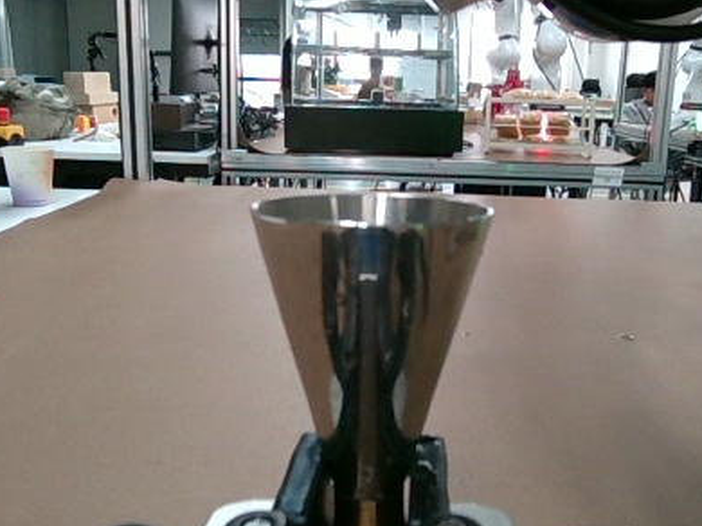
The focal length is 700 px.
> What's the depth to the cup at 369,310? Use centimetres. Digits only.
11.8
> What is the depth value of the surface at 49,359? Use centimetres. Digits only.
50.2
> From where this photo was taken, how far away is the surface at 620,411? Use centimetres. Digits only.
42.7
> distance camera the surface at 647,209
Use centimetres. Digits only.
112.3
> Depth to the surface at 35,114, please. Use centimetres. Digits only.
203.1
